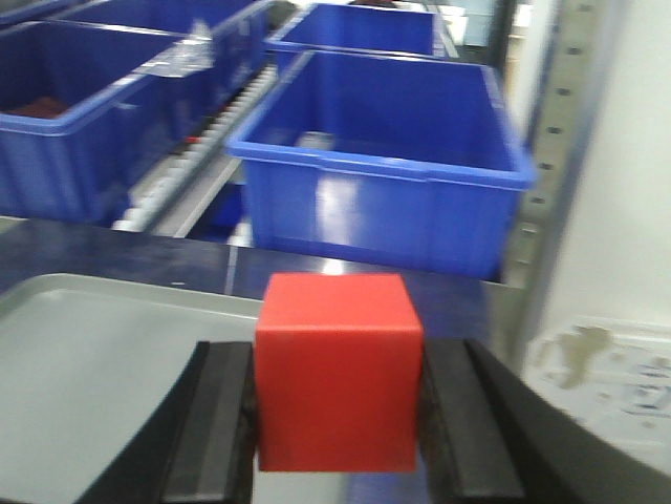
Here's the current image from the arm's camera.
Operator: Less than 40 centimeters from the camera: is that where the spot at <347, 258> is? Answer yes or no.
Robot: no
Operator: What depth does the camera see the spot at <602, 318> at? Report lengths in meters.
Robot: 0.880 meters
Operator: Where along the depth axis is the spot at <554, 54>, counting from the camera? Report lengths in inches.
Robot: 26.7 inches
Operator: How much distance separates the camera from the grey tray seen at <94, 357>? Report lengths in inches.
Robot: 18.9 inches
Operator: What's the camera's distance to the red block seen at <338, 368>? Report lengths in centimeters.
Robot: 11.2 centimeters
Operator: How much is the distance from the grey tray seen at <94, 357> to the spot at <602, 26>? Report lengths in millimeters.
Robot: 695 millimeters
